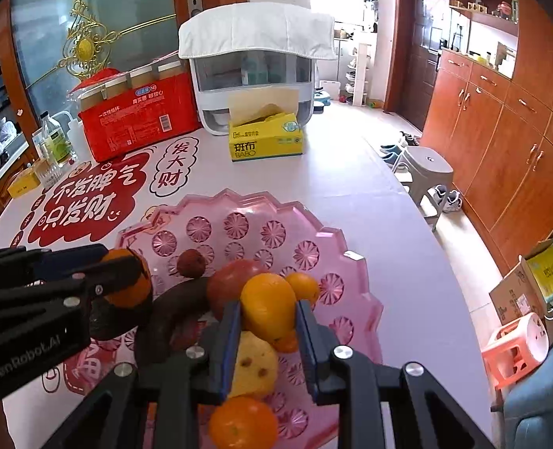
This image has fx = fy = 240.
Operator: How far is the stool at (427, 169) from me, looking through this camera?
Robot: ~1.009 m
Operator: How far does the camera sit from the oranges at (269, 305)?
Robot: ~0.110 m
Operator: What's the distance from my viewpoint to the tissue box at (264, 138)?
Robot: ~0.403 m
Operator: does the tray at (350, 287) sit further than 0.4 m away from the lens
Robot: No
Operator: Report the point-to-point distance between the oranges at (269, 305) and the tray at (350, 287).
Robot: ~0.109 m
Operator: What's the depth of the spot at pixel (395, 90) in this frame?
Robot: ~2.451 m
